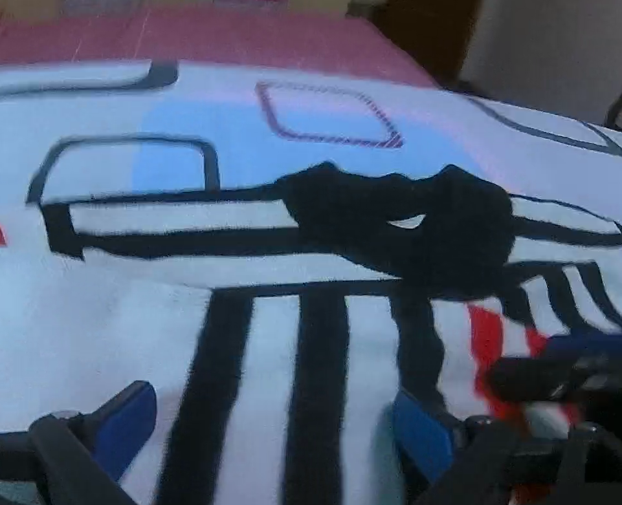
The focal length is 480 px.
(1) I'd like to know the distance between the spot at (398, 107) and the spot at (16, 245). Answer in cm. Leave out the unit.
Solution: 34.7
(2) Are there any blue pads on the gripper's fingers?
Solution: Yes, there are.
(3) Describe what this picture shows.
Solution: A gripper with blue pads is over white fabric with bold black stripes, some red stripes and outlined shapes, with a pink surface behind it.
(4) I need the actual distance from the spot at (274, 230) to the spot at (404, 224), not the on-screen one. Answer in cm. Leave out the unit.
Solution: 7.5
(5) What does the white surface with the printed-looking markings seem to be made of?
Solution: Fabric
(6) What distance separates the spot at (274, 230) from the camera (cm)? Leave out the unit.
Solution: 23.5
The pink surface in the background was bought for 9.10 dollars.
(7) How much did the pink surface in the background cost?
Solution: 9.10 dollars
